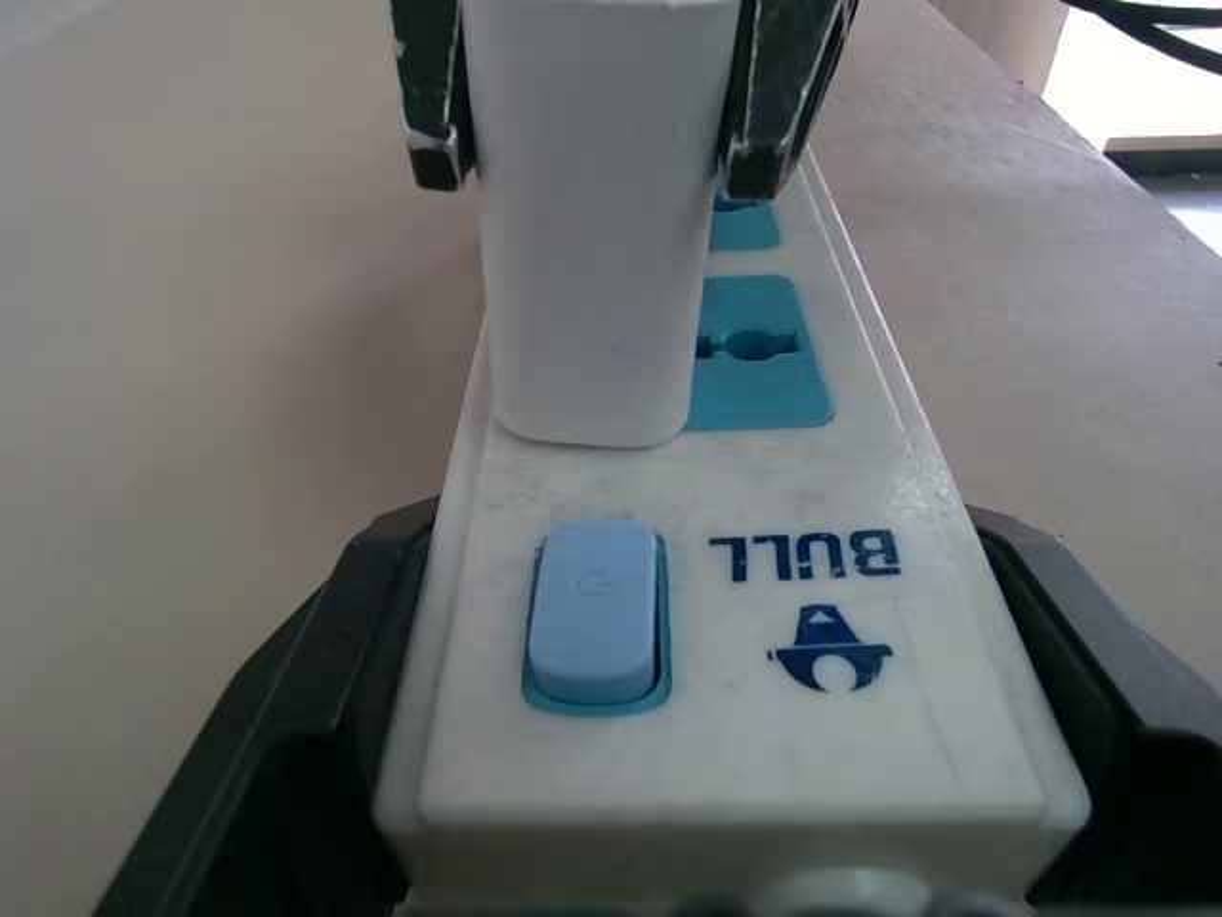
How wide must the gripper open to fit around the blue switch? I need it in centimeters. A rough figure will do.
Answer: 1cm
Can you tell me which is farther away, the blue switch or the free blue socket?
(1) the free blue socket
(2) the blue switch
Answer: 1
